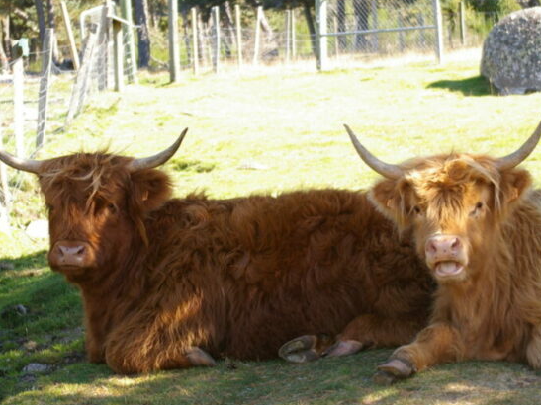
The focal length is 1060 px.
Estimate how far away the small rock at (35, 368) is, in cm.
715.6
